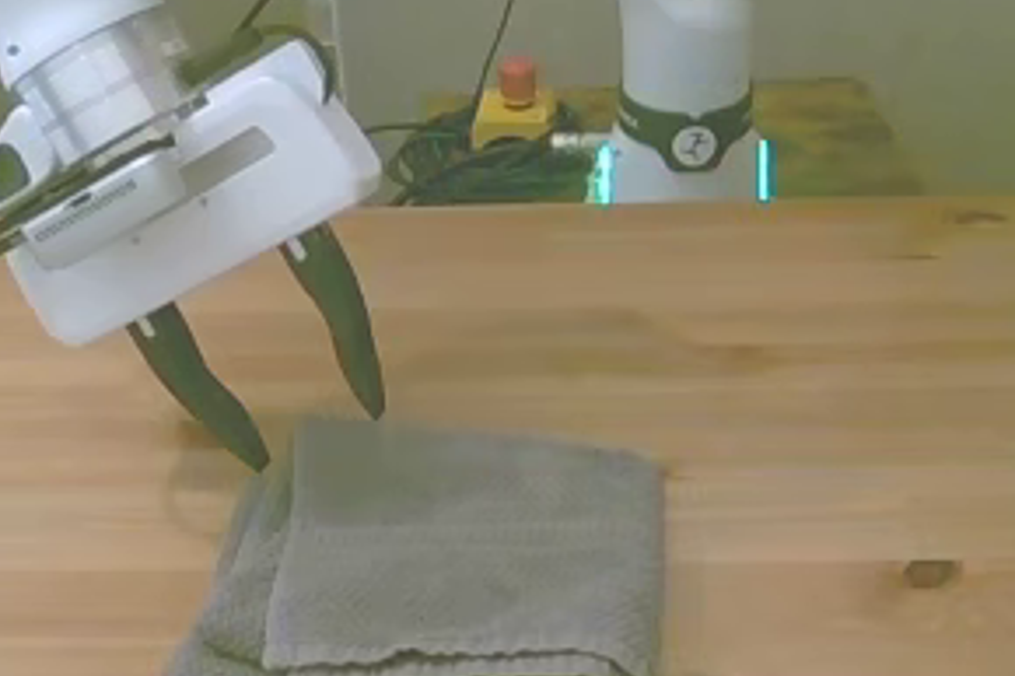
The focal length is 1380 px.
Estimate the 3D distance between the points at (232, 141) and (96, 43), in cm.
7.5
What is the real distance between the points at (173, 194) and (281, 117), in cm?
7.4
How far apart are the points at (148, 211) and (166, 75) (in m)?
0.070
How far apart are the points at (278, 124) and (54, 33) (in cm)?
10.8
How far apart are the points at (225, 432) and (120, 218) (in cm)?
12.2
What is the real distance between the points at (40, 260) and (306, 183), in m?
0.155
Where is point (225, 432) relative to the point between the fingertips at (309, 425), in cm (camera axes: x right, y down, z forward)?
-4.4, 0.4, 0.4
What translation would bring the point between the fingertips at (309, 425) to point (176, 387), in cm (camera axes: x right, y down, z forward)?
-6.8, -2.0, 0.1
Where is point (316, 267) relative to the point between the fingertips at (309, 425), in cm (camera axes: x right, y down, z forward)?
0.9, -8.0, -4.6
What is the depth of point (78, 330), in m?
0.707
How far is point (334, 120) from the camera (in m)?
0.641
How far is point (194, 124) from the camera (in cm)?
64.6
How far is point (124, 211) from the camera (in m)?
0.677
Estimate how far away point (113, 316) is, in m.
0.698
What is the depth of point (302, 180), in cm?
64.1
